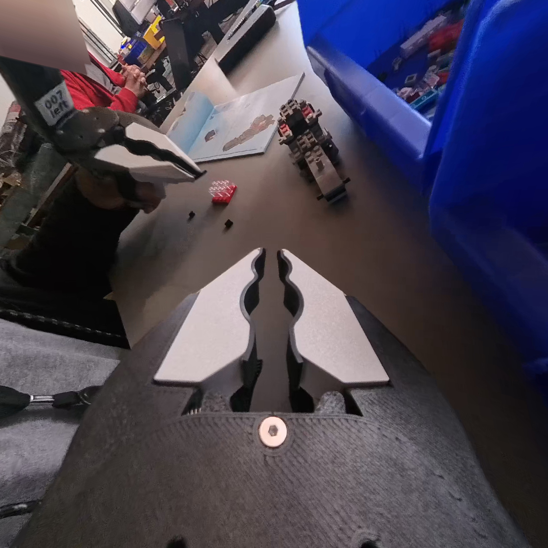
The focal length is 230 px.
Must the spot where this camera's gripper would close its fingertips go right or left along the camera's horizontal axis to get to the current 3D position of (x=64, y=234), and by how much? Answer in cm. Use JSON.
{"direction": "left", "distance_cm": 29.8}

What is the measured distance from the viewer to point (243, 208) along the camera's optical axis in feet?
0.829

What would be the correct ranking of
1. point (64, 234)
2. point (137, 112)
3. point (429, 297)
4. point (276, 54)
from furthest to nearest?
1. point (137, 112)
2. point (276, 54)
3. point (64, 234)
4. point (429, 297)

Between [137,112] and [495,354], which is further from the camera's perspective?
[137,112]

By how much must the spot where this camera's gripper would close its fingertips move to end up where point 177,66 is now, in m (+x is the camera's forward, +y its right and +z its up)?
(0.922, -0.447, 0.954)

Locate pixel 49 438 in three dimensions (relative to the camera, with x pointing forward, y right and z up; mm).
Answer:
(191, -187, -137)

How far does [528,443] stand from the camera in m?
0.090

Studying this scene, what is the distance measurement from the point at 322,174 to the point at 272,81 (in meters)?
0.255

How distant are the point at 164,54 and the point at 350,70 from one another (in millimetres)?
2665

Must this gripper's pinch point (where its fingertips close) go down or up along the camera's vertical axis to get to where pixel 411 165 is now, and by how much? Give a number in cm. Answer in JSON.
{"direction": "up", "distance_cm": 3.9}

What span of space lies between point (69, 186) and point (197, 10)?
1676 mm

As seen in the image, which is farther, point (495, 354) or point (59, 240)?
point (59, 240)

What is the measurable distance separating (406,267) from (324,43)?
19.9 cm

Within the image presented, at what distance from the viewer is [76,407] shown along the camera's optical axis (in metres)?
0.221

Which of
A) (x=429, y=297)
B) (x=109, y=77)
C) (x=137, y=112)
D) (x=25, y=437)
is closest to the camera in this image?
(x=429, y=297)

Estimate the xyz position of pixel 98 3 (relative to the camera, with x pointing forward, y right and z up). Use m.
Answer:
(4.144, -3.161, 4.869)

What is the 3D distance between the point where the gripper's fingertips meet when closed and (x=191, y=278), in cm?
13.7

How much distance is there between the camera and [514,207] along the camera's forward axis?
0.094 meters

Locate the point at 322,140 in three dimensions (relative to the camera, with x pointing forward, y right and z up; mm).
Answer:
(200, 43, 116)

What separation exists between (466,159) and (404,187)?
3.57 inches

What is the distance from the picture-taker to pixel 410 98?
182 mm

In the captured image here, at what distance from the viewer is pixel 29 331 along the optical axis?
0.811ft

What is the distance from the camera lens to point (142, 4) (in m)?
1.255

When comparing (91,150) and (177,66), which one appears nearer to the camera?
(91,150)

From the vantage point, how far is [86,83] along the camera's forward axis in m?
1.041

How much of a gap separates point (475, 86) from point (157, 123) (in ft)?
4.601

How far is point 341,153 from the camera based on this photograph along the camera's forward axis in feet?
0.669
